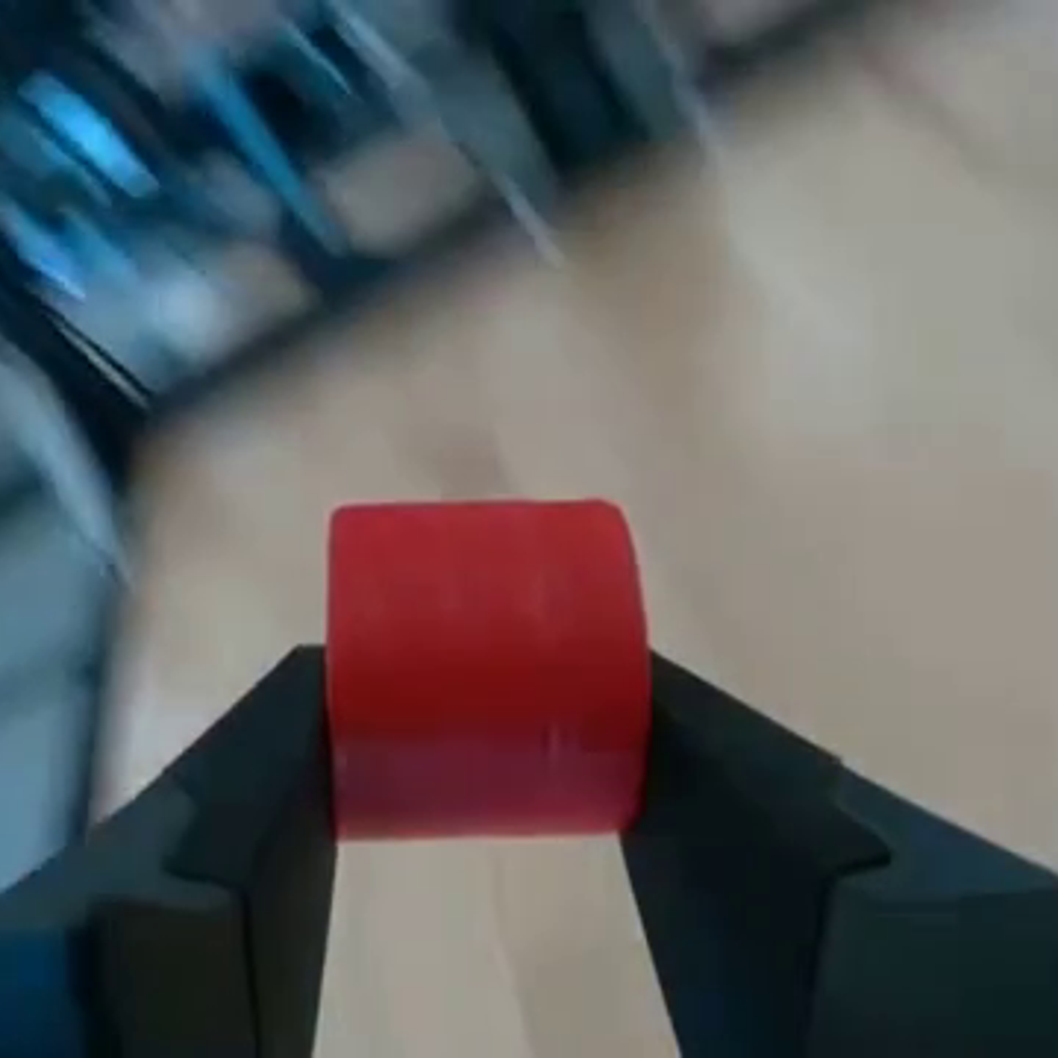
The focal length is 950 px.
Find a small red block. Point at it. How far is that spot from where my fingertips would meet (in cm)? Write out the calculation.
Where the fingertips would meet: pixel (482, 683), depth ≈ 10.9 cm
Small red block: pixel (489, 674), depth ≈ 8.5 cm
Forward = object depth − fingertip depth = 8.5 − 10.9 = -2.4 cm
Right of the fingertips ≈ -0.2 cm
Down from the fingertips ≈ -0.5 cm
Distance = √(forward² + right² + down²) = √((-2.4)² + (-0.2)² + (-0.5)²) = 2.5 cm
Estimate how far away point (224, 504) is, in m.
0.548
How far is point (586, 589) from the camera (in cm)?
8.9
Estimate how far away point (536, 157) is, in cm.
56.2
